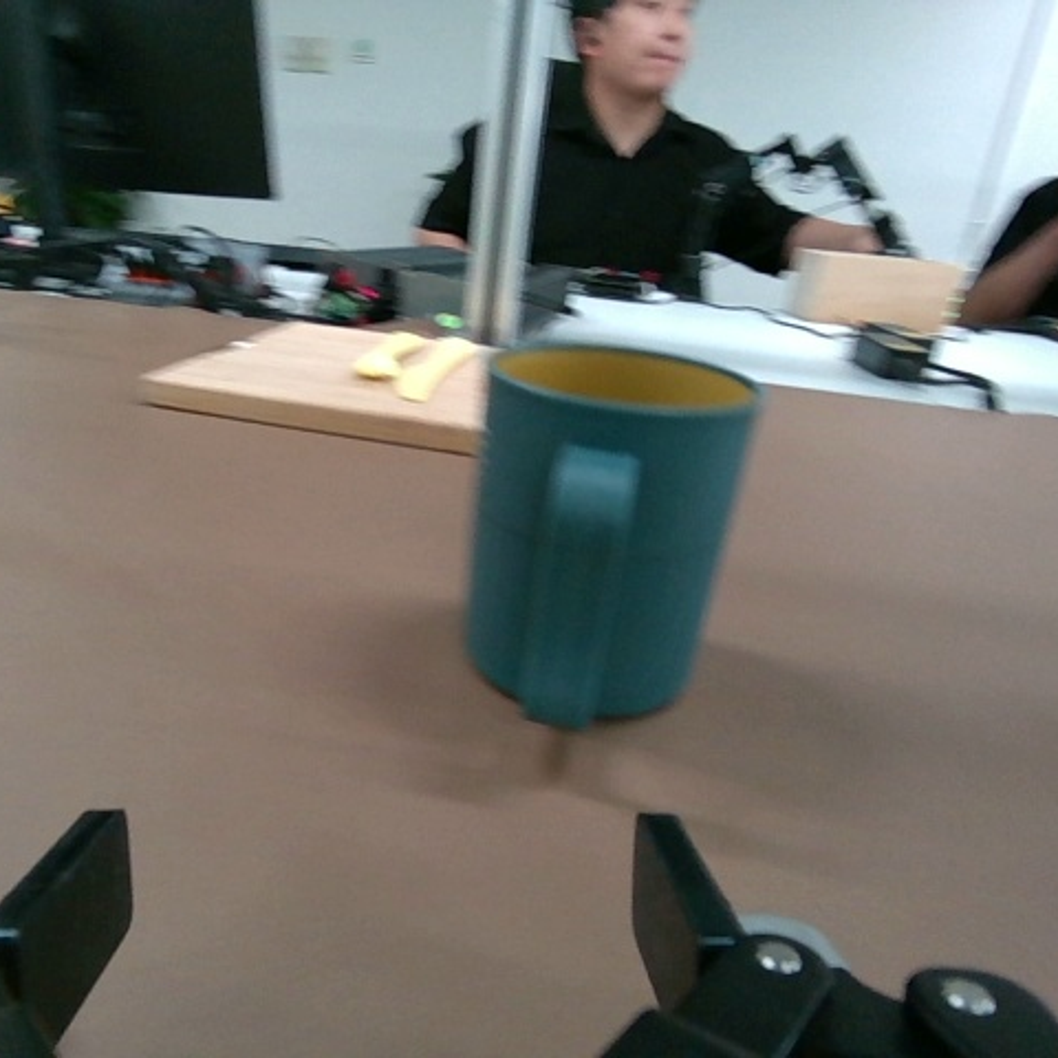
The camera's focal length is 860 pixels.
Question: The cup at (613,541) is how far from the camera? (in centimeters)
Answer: Close to 20.7 cm.

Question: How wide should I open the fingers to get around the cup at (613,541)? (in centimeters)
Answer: I'd say 7.3 cm.

